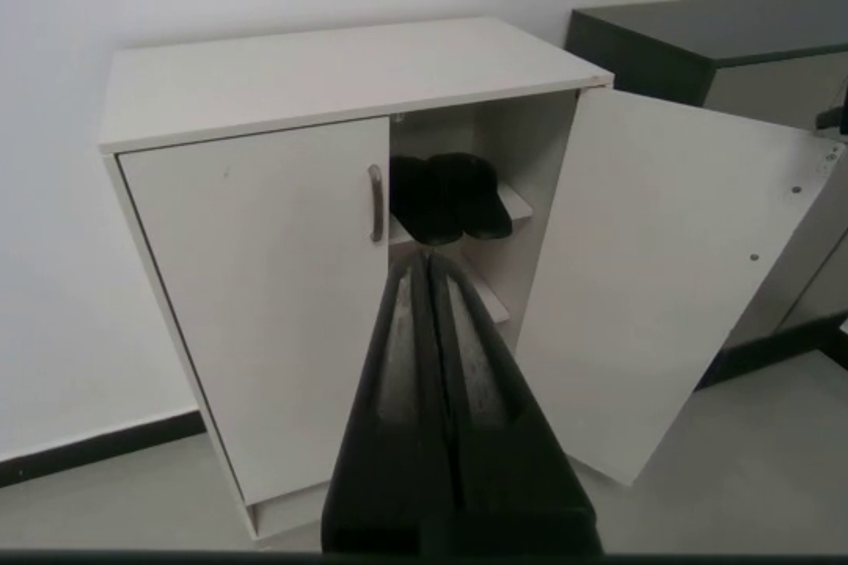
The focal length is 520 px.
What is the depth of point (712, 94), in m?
0.650
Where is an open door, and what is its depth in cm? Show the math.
Location: (669, 266)
Opposite edges: (553, 201), (737, 319)
Size in the image = √((737 - 553)² + (319 - 201)²) = 219 px
Real size ≈ 27.2 cm
Depth = focal length · real size / size in the image = 520 · 27.2 / 219 = 64.6 cm
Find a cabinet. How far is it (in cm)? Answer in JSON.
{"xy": [324, 80], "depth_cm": 55.0}
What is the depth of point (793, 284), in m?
1.096
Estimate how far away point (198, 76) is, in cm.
55.9
